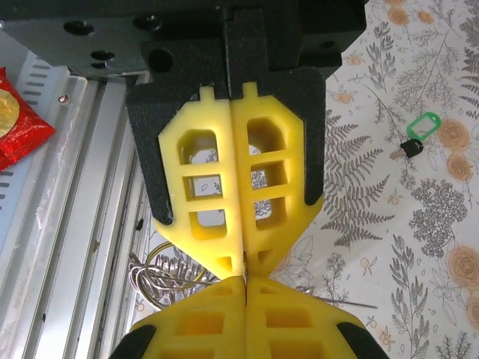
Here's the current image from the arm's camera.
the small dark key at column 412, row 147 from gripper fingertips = 0.295 m
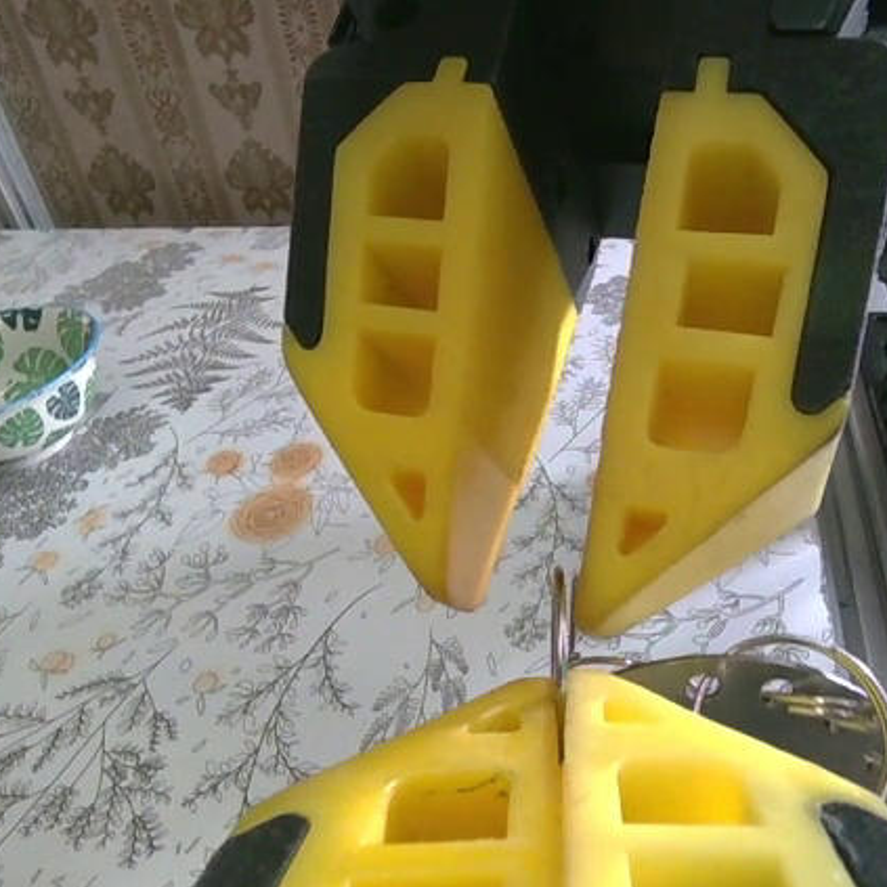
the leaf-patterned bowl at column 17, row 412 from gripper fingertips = 0.400 m
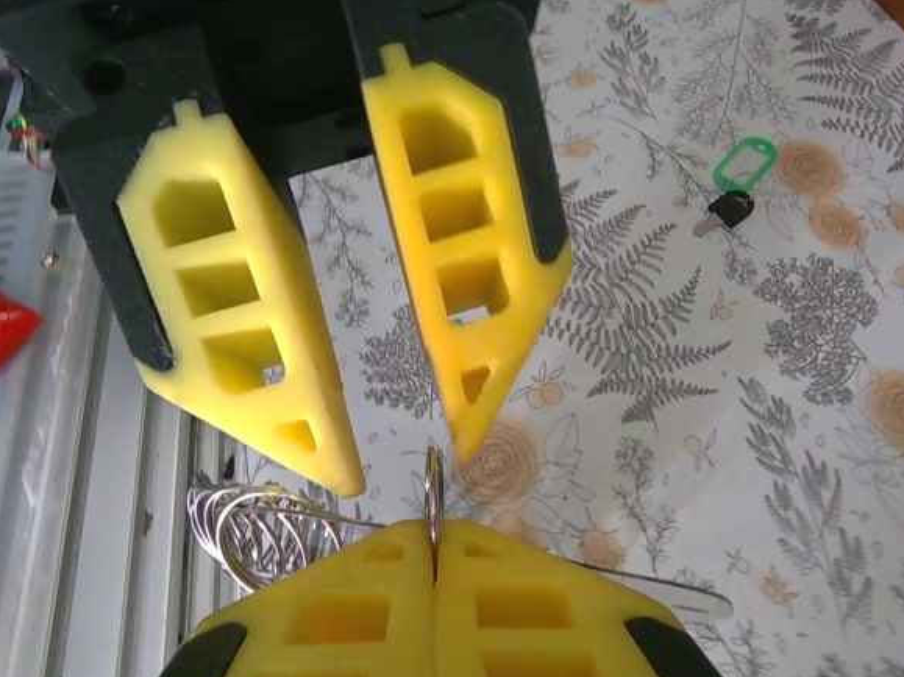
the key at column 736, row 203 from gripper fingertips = 0.307 m
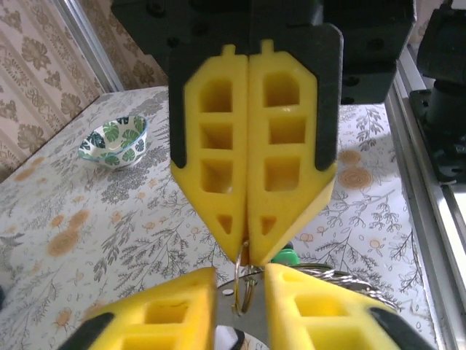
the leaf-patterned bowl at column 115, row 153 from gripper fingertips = 0.397 m
